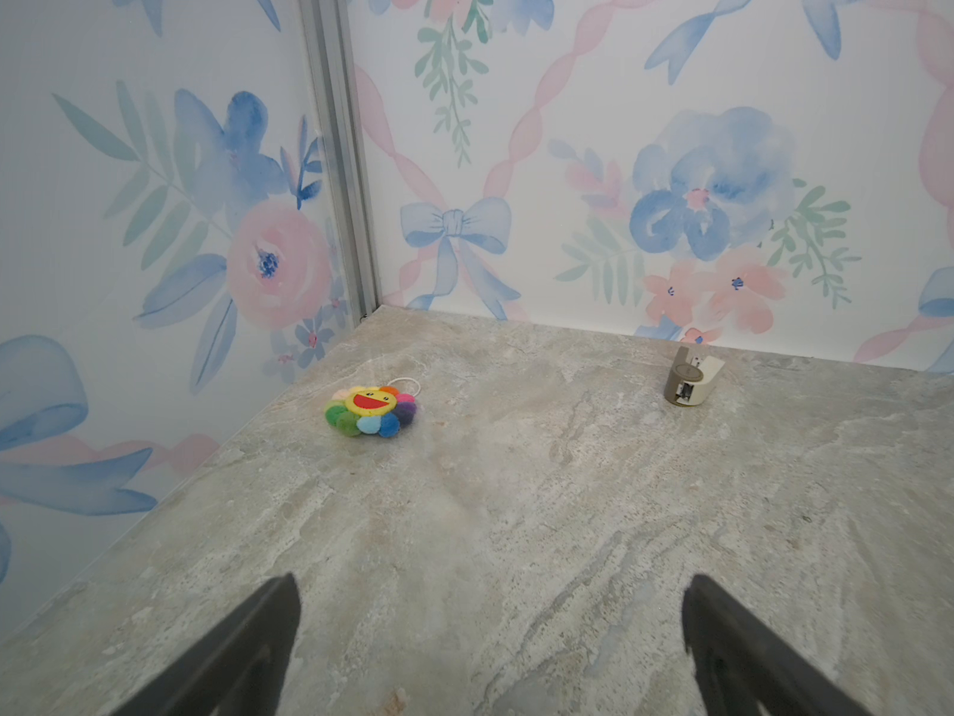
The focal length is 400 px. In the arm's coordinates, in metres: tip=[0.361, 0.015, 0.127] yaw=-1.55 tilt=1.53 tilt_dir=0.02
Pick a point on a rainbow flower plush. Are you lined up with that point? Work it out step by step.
Rainbow flower plush: at (371, 410)
Where the gripper would land, going straight down: below the image
Gap right in the image ≈ -0.090 m
Gap up in the image ≈ 0.196 m
Image right, in the arm's axes = (cos(yaw), sin(yaw)) = (cos(-1.55), sin(-1.55)) = (0.021, -1.000)
Image up, in the arm's axes = (-sin(yaw), cos(yaw)) = (1.000, 0.021)
Move = gap right × image right + gap up × image up = -0.090 × (0.021, -1.000) + 0.196 × (1.000, 0.021) = (0.194, 0.094) m
Target = tip + move = (0.361, 0.015) + (0.194, 0.094) = (0.555, 0.109) m
Length of the move = √(0.194² + 0.094²) = 0.216 m
Lined up (within 0.02 m)? 0.216 ≥ 0.02, so no
